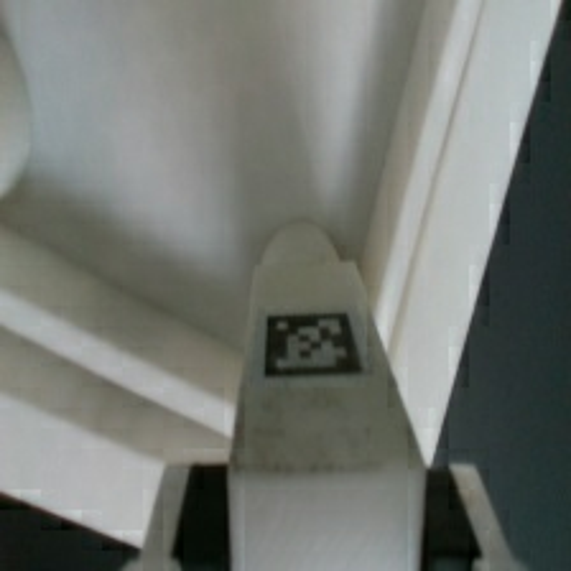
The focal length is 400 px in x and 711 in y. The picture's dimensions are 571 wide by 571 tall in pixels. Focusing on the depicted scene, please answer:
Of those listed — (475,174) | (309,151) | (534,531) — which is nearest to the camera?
(475,174)

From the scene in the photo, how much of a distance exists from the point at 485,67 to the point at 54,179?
0.445 feet

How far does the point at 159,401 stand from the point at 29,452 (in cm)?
4.4

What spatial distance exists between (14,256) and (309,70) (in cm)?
10.2

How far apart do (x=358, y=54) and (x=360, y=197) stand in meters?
0.03

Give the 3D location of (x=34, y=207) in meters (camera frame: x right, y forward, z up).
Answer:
(-0.086, 0.137, 0.014)

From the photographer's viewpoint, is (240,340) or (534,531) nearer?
(240,340)

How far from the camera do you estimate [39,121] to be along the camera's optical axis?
5.22 inches

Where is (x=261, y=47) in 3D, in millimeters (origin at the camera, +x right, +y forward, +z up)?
(-9, 133, 43)

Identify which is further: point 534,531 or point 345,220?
point 534,531

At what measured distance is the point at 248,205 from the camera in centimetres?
14.0

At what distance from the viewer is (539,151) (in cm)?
14.6

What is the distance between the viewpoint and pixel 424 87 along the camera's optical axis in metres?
0.12

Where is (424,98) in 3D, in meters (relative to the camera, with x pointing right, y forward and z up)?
(0.039, 0.117, 0.030)

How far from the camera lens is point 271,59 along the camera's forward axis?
0.13 metres

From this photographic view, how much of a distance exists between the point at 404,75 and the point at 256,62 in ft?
0.16

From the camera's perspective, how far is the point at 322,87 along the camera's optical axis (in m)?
0.14

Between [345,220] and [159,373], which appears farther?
[345,220]

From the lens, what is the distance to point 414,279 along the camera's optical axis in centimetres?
12.1

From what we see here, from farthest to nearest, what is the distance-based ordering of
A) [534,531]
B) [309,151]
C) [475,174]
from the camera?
[534,531] → [309,151] → [475,174]

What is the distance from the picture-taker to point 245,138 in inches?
5.39

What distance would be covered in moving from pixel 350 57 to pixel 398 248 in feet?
0.14

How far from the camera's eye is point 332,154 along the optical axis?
0.14m
